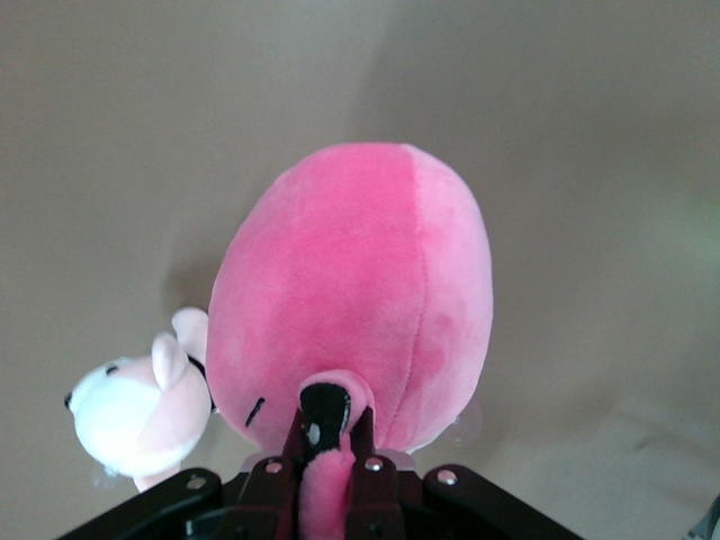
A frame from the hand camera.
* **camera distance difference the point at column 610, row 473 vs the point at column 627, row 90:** 17.7 cm
